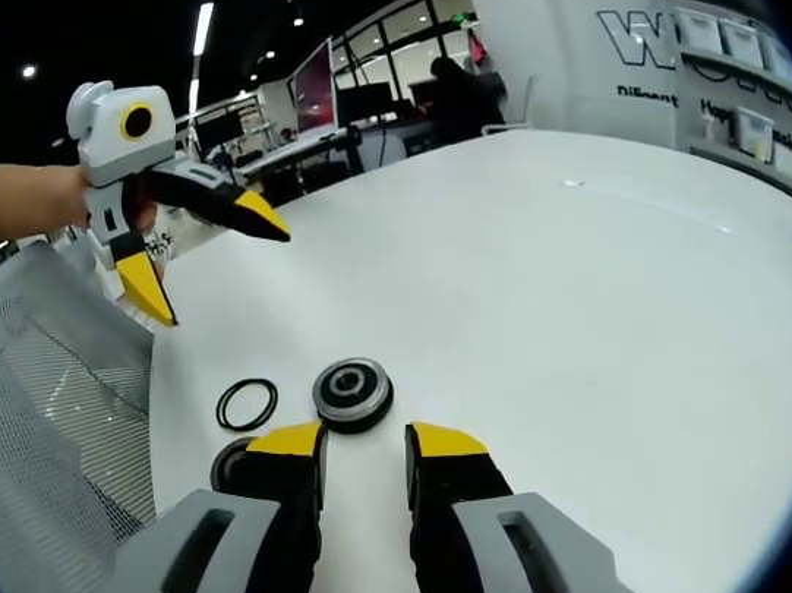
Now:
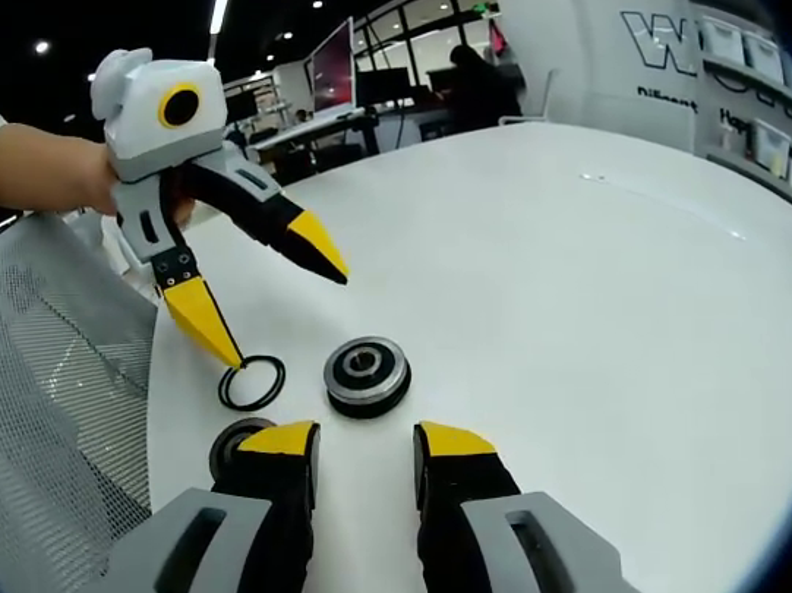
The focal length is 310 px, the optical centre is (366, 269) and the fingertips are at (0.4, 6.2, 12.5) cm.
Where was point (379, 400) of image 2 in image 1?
[364, 416]
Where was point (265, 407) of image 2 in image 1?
[260, 427]
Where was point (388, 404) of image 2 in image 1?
[373, 420]
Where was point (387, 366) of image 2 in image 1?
[370, 385]
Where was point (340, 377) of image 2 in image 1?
[327, 396]
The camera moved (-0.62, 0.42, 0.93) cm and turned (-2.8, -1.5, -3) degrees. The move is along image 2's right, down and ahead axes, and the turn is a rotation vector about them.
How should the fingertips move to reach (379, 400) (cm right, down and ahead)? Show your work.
Same point in image 1: (364, 416)
Lens distortion: too large to triangulate
Estimated depth ≈ 13.3 cm
Right of the camera ≈ 0.6 cm
Down from the camera ≈ 6.0 cm
From the fingertips = (right, down, depth) − fingertips = (0.6, 6.0, 13.3) − (0.4, 6.2, 12.5) = (0.2, -0.2, 0.8) cm
Would the fingertips close on that exact spot? maybe
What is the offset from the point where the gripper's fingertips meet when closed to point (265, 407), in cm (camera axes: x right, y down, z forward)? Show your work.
Same point in image 1: (260, 427)
Lens distortion: too large to triangulate
Estimated depth ≈ 15.6 cm
Right of the camera ≈ -5.7 cm
Down from the camera ≈ 7.8 cm
From the fingertips = (right, down, depth) − fingertips = (-5.7, 7.8, 15.6) − (0.4, 6.2, 12.5) = (-6.1, 1.6, 3.1) cm
Would the fingertips close on that exact spot? no
